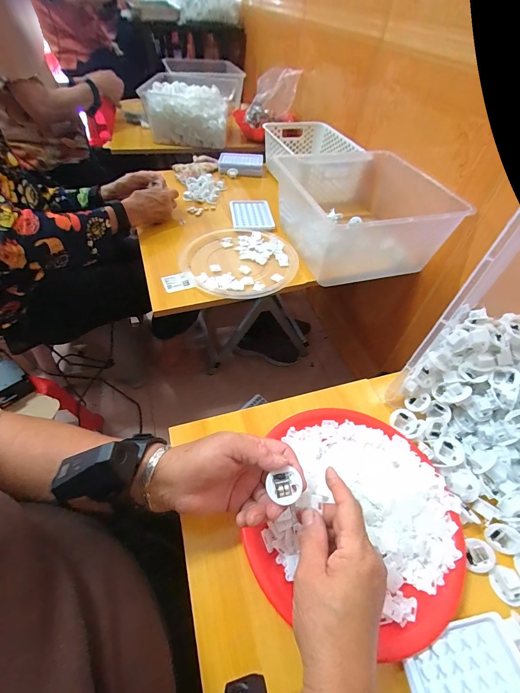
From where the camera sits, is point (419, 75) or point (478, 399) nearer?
point (478, 399)

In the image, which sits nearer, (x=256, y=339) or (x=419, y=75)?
(x=419, y=75)

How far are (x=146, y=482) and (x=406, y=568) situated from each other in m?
0.273

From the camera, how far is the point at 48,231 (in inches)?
20.29

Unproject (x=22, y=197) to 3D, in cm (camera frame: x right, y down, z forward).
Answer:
(-48.6, -30.5, 62.8)

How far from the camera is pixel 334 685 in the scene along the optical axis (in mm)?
196

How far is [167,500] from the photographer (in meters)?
0.277

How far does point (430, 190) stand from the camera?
65.2 cm

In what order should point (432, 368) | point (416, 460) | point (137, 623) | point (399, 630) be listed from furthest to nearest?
point (432, 368) > point (416, 460) > point (399, 630) > point (137, 623)

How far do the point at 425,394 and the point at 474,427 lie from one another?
0.068 meters

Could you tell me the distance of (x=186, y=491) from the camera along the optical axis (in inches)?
10.82

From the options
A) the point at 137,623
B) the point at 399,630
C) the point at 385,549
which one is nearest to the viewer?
the point at 137,623

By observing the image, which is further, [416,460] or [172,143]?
[172,143]

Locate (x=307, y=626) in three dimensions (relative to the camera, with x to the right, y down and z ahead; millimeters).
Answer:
(33, 198, 217)

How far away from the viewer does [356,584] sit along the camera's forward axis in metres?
0.219

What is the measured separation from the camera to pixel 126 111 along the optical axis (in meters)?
1.236

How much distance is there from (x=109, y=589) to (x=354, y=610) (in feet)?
0.614

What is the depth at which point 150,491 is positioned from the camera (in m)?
0.275

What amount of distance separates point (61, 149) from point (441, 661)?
148.5cm

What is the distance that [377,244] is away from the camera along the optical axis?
69.0cm

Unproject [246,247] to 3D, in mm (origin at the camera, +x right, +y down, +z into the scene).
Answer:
(-30, -215, 669)

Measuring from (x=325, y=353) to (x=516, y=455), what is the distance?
0.779 m

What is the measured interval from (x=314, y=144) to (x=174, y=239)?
62.6 cm
